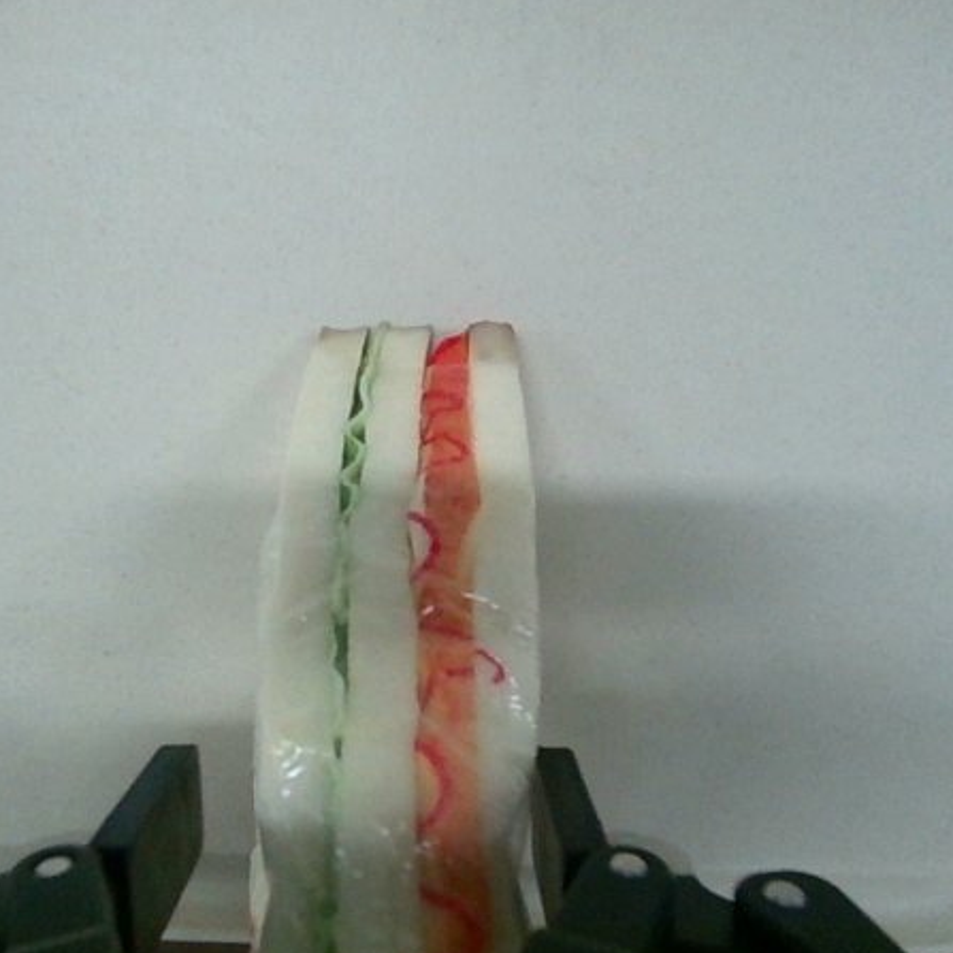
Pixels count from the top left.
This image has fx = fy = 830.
Report the horizontal and vertical correction that brings the gripper in line with the tray at [768, 312]. Round it. Don't use digits. Right by nine centimetres and up by nine centimetres
Seen from my wrist camera, is the sandwich at [395, 634] above or below my line, and how far? Round it. Don't use digits. Up by three centimetres
how far is the tray at [768, 312] in front of gripper along the direction its pointing
Round it. Don't use digits. Five centimetres
